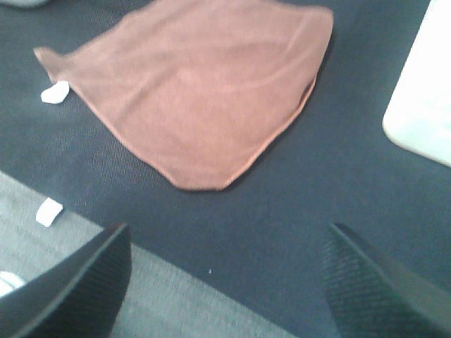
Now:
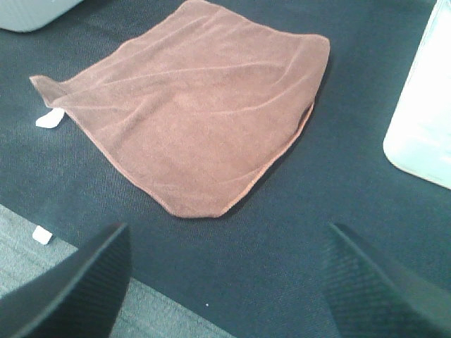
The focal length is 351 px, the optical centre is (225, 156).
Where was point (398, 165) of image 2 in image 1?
[396, 142]
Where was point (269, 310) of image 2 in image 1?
[269, 276]
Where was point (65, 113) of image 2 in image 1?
[70, 88]
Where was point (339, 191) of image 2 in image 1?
[338, 166]
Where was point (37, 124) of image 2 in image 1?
[42, 97]
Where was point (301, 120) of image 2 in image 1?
[302, 96]
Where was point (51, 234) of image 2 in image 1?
[59, 204]
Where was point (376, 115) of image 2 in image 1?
[377, 92]
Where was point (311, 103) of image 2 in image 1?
[313, 80]
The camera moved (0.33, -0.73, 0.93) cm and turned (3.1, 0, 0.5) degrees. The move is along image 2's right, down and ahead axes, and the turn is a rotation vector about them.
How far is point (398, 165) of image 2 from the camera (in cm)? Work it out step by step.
Same point in image 1: (396, 142)
Lens distortion: small
Corrected for the turn = (396, 142) rotated by (-3.1, 0, -0.5) degrees = (396, 160)
Parallax in y = 160 − 165 = -5 px, too small to triangulate
Depth by eye ≈ 40.0 cm
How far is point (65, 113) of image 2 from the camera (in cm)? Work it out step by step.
Same point in image 1: (70, 88)
Lens distortion: small
Corrected for the turn = (70, 88) rotated by (-3.1, 0, -0.5) degrees = (71, 109)
Parallax in x = 71 − 65 = 6 px, too small to triangulate
Depth by eye ≈ 45.5 cm
